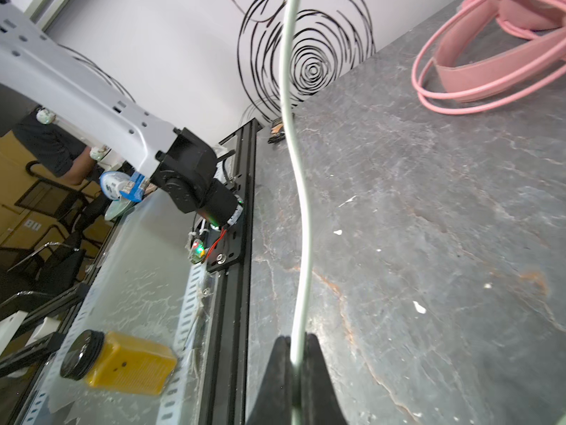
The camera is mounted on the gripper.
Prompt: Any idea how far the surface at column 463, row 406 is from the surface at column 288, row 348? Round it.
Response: ~6 inches

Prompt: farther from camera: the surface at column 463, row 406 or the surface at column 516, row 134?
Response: That's the surface at column 516, row 134.

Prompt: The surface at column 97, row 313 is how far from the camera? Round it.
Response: Approximately 21 inches.

